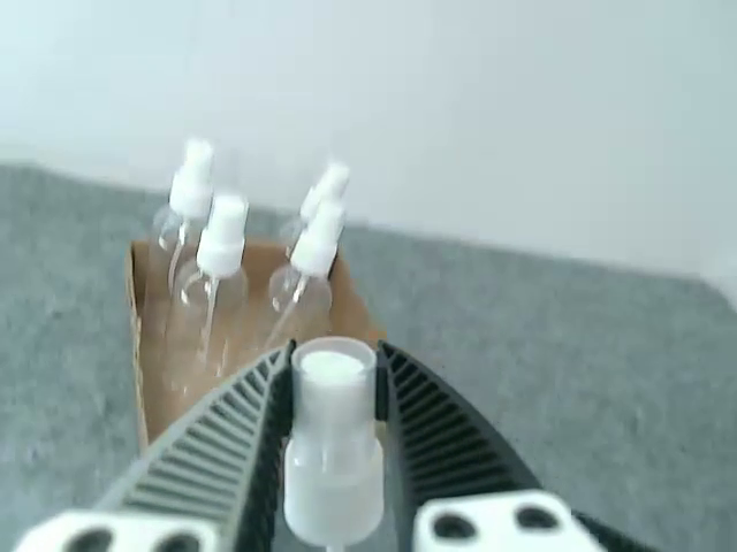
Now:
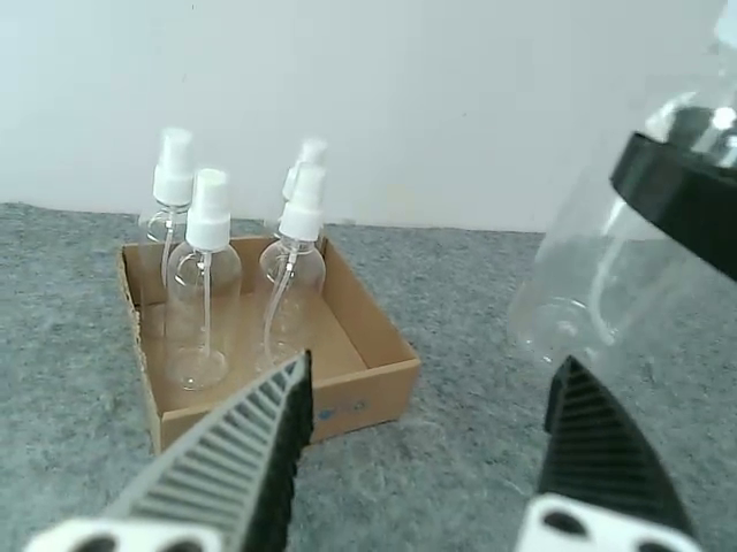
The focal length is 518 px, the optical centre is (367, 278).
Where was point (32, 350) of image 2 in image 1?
[31, 336]
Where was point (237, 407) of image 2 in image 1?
on the gripper
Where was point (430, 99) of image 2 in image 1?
[461, 116]
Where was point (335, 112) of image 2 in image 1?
[363, 117]
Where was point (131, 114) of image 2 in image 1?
[156, 95]
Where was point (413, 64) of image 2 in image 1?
[450, 80]
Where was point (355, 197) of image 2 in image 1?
[370, 202]
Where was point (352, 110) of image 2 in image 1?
[381, 118]
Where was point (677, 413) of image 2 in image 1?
[653, 471]
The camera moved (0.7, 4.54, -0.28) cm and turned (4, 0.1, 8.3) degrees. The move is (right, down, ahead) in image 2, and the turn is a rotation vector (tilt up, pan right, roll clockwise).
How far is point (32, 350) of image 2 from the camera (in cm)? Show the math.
Same point in image 1: (31, 336)
Lens distortion: small
Corrected for the turn = (31, 336) rotated by (-4, -0.1, -8.3) degrees = (40, 422)
Disparity in y = 422 - 350 = 72 px
Pixels from centre = 422 - 278 = 144 px
Depth = (focal length * move down - pixels from centre * move ahead) / disparity = (518 * 4.54 - 144 * (-0.28)) / 72 = (2351.72 - (-40.32)) / 72 = 2392.04 / 72 = 33.2 cm
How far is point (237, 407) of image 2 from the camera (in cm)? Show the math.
Same point in image 1: it moves with the camera, so can't triangulate
Depth by eye: about 10.3 cm
